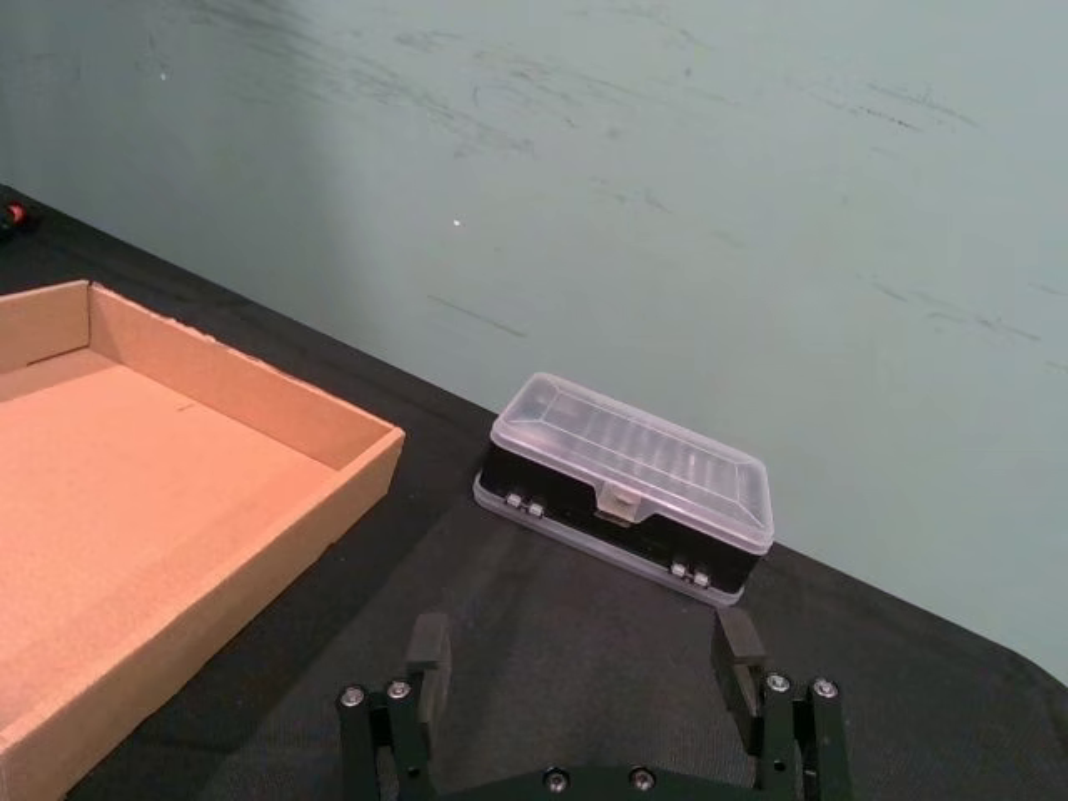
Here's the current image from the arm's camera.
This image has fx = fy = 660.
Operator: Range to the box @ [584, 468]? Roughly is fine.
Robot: Looks like 13 inches.
